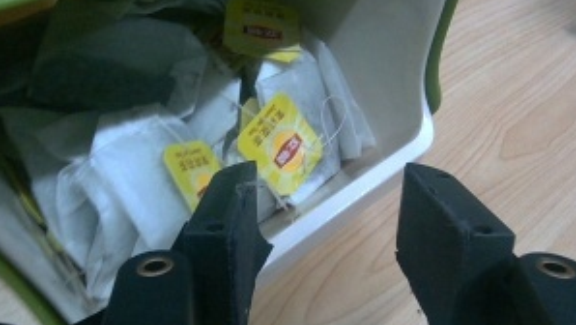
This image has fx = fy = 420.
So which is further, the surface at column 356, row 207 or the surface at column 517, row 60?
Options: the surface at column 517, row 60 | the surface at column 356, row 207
the surface at column 517, row 60
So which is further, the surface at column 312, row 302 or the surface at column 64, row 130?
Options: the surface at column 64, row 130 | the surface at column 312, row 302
the surface at column 312, row 302
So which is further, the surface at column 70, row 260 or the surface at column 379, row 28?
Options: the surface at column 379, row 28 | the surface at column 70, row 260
the surface at column 379, row 28
